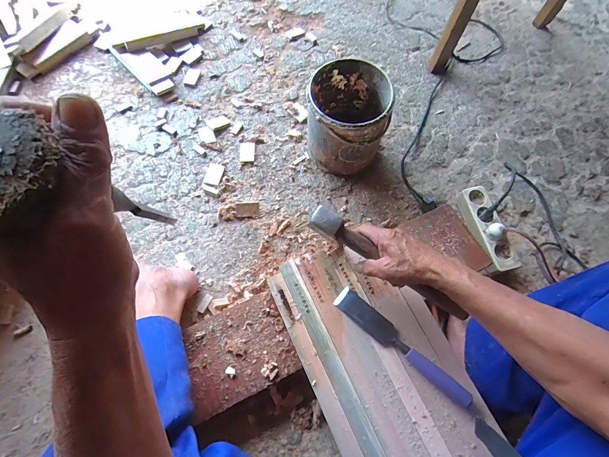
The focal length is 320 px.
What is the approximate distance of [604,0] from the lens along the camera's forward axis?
1.015m

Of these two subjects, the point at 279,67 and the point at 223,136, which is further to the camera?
the point at 279,67

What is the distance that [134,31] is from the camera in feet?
3.157

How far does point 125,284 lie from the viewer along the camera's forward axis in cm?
18.3

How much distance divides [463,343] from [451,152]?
1.553 ft

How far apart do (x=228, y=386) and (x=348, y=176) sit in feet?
1.717

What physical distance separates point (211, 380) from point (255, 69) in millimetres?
807

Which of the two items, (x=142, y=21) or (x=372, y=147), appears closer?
(x=372, y=147)

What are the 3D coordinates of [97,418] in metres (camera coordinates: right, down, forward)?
(-0.114, 0.105, 0.177)

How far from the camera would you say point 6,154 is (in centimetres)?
13.6

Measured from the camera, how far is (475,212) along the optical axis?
716 millimetres

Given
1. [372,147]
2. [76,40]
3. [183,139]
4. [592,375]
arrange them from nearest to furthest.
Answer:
[592,375]
[372,147]
[183,139]
[76,40]

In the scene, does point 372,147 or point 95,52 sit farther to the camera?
point 95,52

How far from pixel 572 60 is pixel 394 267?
981 mm

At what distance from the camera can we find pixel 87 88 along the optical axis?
872mm

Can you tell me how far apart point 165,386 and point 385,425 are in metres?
0.316

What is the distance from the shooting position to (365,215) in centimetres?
75.2

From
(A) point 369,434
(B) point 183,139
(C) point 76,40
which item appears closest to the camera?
(A) point 369,434

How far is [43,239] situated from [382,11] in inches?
45.53

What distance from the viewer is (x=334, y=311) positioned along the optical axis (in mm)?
539

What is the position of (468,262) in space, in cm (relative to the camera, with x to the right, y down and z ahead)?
(32.9, 6.9, 64.5)

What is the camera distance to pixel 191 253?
0.715 meters

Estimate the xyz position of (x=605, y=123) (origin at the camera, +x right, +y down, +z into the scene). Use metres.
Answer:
(0.797, -0.279, 0.854)
